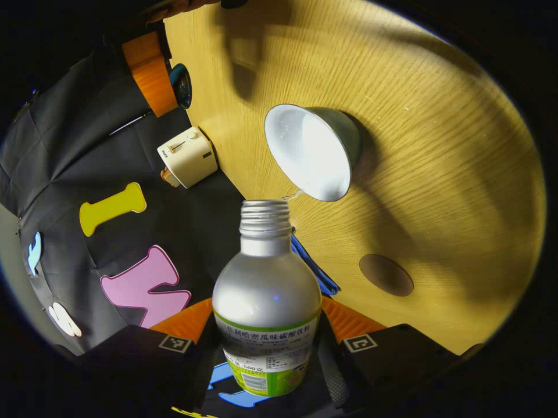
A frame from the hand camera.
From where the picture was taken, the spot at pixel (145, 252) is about 324 mm away.
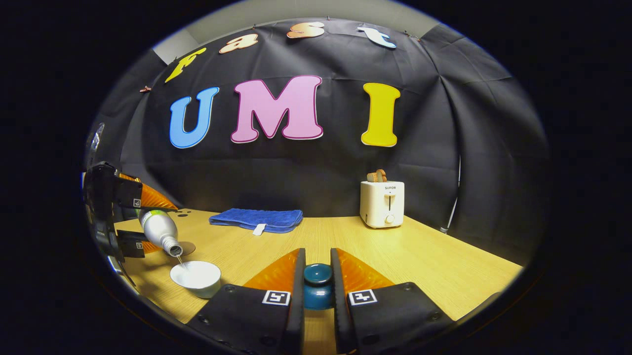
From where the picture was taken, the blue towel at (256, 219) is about 566 mm away.
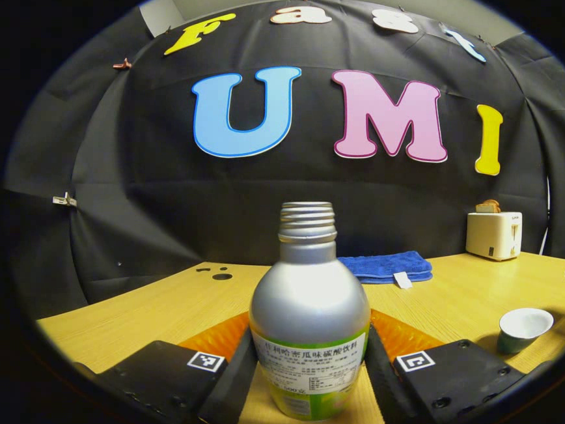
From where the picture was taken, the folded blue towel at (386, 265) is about 349 mm away.
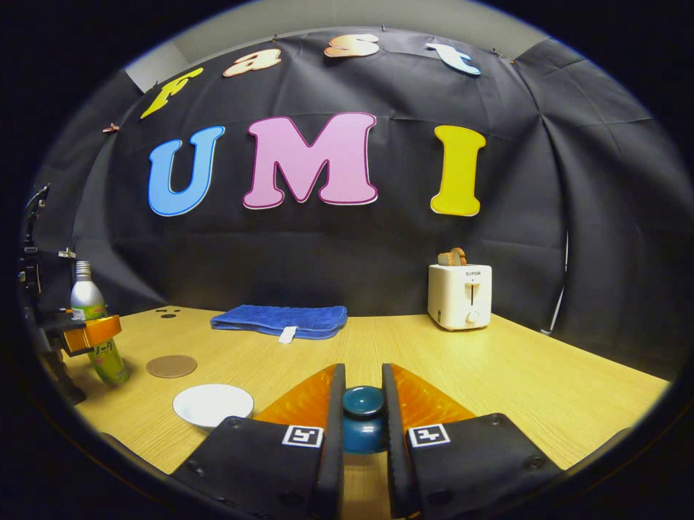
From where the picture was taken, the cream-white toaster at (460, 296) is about 468 mm away.
